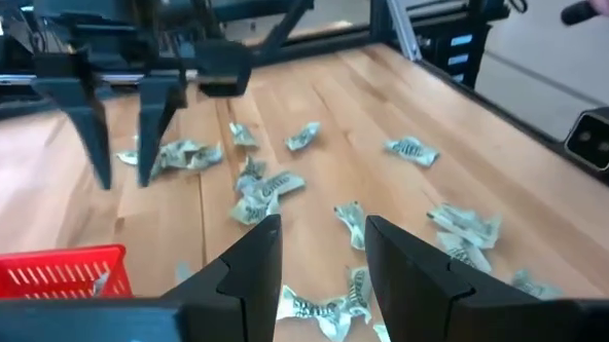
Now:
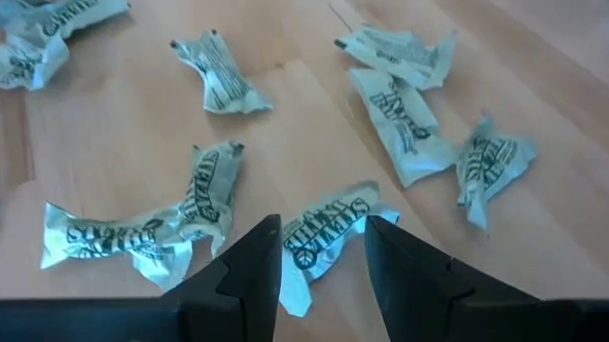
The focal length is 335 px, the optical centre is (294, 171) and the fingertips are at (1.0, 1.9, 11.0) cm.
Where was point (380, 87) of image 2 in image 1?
[454, 244]
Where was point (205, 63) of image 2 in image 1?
[353, 220]
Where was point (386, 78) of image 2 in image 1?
[458, 239]
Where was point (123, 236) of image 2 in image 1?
[318, 308]
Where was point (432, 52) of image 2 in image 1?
[488, 225]
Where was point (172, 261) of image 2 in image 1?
[338, 327]
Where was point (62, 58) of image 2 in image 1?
[276, 211]
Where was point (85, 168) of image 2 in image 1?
[290, 271]
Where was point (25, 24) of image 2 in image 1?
[253, 189]
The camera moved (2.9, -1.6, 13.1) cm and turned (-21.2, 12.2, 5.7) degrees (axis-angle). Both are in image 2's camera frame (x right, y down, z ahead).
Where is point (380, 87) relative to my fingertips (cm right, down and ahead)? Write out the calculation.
Match in image 1: (454, 244)
Lens distortion: small, but the shift is too small to rely on once the turn is undone
Depth ~ 15.0 cm
Right of the camera = (x - centre x) * depth / focal length = (380 - 294) * 15.0 / 335 = 3.9 cm
Down from the camera = (y - centre y) * depth / focal length = (87 - 171) * 15.0 / 335 = -3.8 cm
From the fingertips = (right, down, depth) - fingertips = (3.9, -3.8, 15.0) - (1.0, 1.9, 11.0) = (2.9, -5.7, 4.0) cm
Between the fingers? no
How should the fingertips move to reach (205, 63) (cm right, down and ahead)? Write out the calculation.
Match in image 1: (353, 220)
Lens distortion: small
With the camera's turn undone = (353, 220) rotated by (21.2, -12.2, -5.7) degrees = (279, 92)
Disparity in x = 279 - 205 = 74 px
Pixels from centre = 279 - 294 = -15 px
Depth = (focal length * move right - pixels from centre * move ahead) / disparity = (335 * 2.9 - (-15) * 13.1) / 74 = (971.5 - (-196.5)) / 74 = 1168 / 74 = 15.8 cm
Right of the camera = (x - centre x) * depth / focal length = (205 - 294) * 15.8 / 335 = -4.2 cm
Down from the camera = (y - centre y) * depth / focal length = (63 - 171) * 15.8 / 335 = -5.1 cm
From the fingertips = (right, down, depth) - fingertips = (-4.2, -5.1, 15.8) - (1.0, 1.9, 11.0) = (-5.2, -7.0, 4.8) cm
Between the fingers? no
